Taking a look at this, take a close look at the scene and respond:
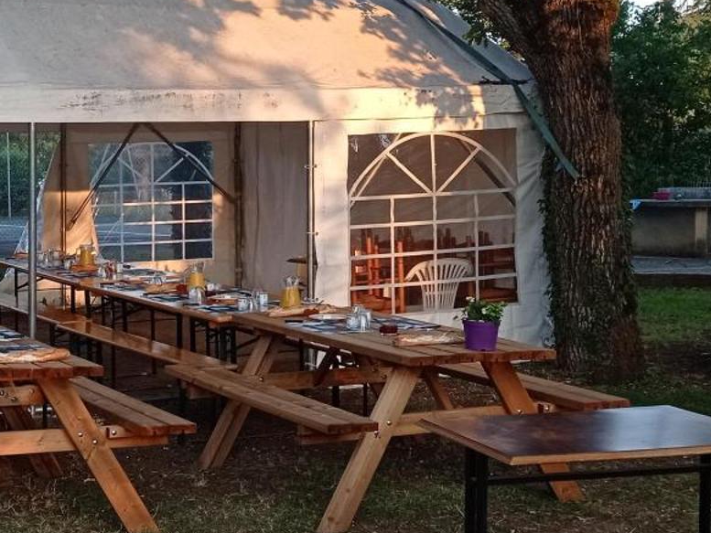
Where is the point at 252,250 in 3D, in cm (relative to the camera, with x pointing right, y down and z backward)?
(-82, -13, -1045)

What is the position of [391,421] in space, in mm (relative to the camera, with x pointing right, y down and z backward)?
(129, 589, -5157)

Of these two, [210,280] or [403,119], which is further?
[210,280]

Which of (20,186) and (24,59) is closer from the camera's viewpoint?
(24,59)

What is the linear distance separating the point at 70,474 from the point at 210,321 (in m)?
1.17

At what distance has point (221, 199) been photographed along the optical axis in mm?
10603

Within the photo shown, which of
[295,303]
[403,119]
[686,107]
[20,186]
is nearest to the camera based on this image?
[295,303]

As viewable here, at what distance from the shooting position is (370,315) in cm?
599

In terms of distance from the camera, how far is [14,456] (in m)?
5.91

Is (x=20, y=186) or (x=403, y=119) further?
(x=20, y=186)

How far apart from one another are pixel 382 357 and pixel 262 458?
116 cm

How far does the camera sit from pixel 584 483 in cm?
583

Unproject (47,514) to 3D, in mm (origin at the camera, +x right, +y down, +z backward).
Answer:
(-1180, 957, -5007)

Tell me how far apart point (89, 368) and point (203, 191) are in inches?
237

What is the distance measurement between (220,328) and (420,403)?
129 cm

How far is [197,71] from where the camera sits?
7.39 metres

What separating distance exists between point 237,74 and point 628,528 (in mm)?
3555

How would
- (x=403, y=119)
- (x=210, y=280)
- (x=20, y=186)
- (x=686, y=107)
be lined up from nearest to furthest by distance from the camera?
1. (x=403, y=119)
2. (x=210, y=280)
3. (x=686, y=107)
4. (x=20, y=186)

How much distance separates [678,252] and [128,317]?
8.78 metres

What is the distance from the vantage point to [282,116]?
7412 millimetres

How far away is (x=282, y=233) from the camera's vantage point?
9.94 metres

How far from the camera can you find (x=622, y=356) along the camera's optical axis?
826 centimetres

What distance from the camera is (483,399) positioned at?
7657 millimetres
